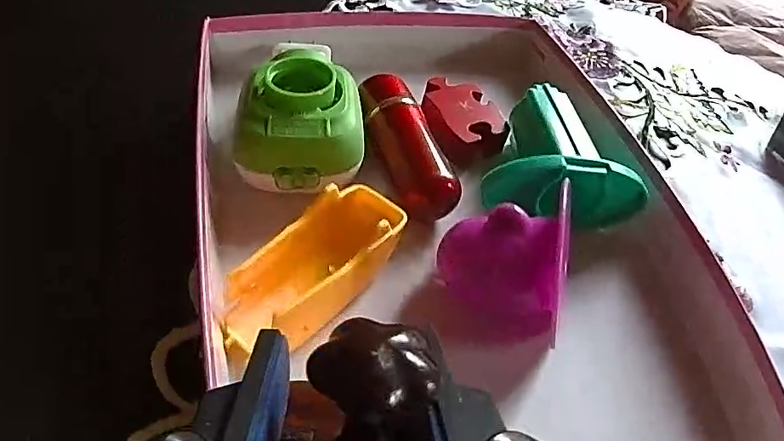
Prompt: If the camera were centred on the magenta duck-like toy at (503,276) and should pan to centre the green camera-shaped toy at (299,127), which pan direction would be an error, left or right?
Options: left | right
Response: right

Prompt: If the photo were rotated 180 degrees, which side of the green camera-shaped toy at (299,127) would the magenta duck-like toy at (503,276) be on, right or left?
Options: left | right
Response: left

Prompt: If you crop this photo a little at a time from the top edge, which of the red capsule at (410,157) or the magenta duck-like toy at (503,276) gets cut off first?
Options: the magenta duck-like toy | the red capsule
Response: the red capsule

